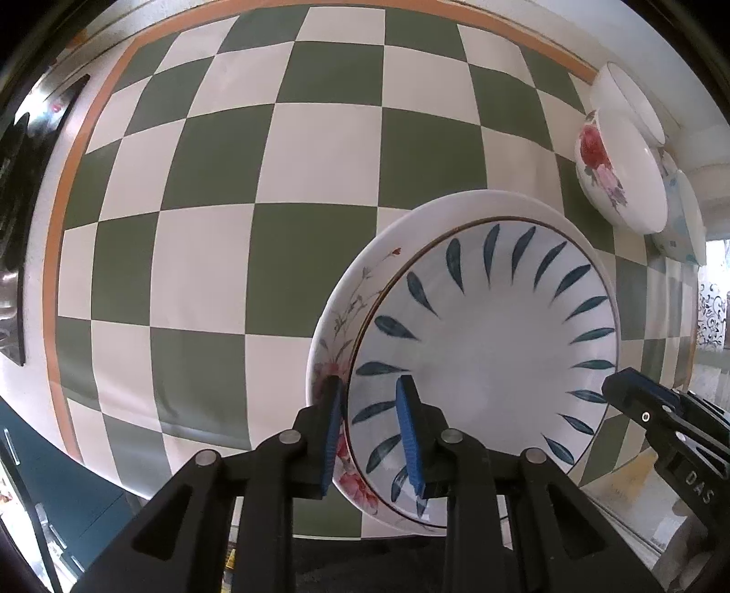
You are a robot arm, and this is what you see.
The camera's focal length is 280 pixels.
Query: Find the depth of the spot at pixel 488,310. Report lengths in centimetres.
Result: 15.7 centimeters
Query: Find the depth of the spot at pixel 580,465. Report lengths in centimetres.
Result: 21.6 centimeters
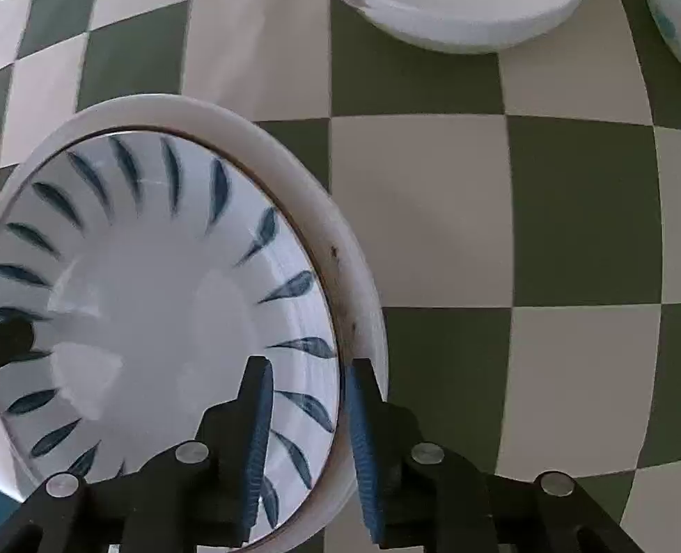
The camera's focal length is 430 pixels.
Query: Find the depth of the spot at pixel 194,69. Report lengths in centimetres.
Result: 18.7 centimeters
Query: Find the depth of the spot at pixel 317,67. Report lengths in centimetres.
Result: 17.8 centimeters
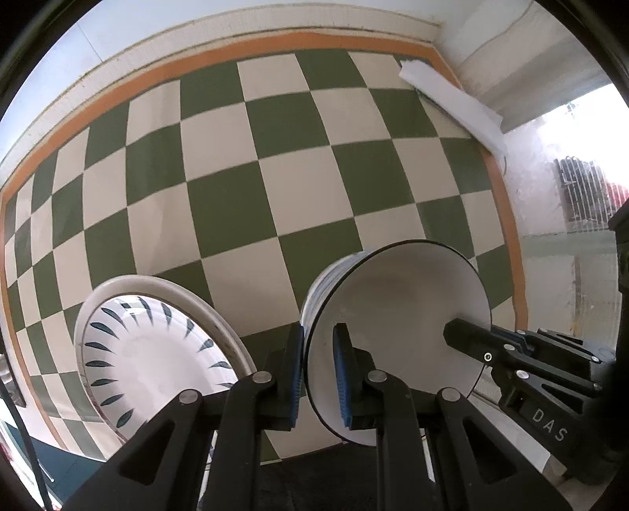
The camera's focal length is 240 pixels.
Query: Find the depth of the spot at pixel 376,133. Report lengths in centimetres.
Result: 25.6 centimeters
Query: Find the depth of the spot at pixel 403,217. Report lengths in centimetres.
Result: 26.2 centimeters
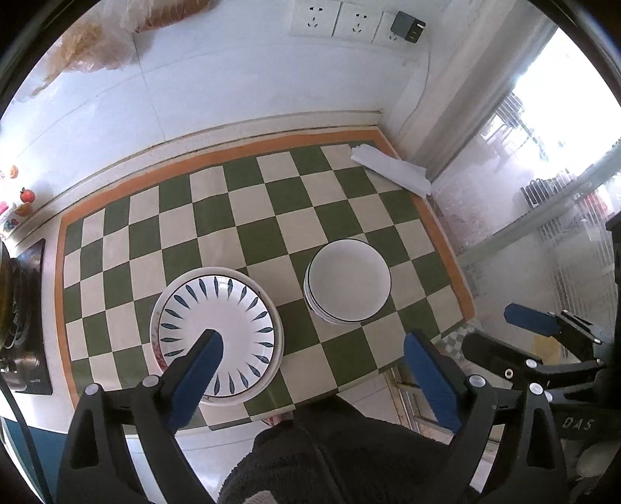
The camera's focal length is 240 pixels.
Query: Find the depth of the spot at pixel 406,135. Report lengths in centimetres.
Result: 54.8 centimeters
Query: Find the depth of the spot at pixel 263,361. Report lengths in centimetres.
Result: 31.2 centimeters
